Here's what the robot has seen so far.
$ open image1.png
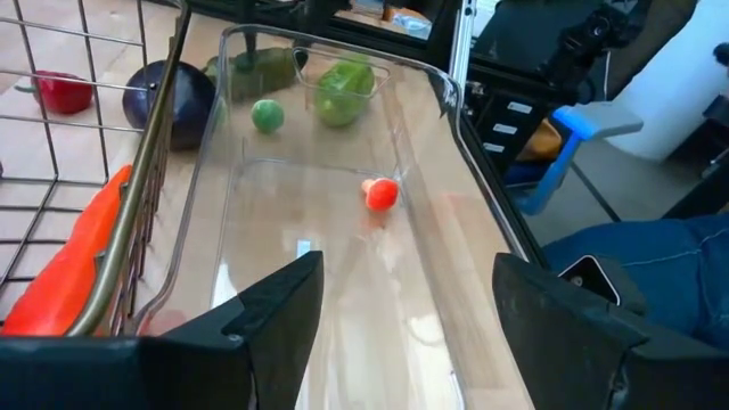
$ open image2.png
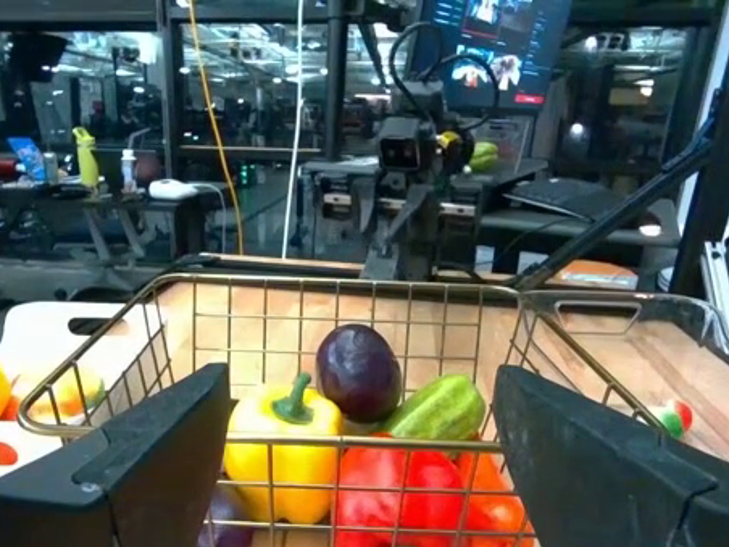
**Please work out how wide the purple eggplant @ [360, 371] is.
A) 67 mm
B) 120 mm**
A

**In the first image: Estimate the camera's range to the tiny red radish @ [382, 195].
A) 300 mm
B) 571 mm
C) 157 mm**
A

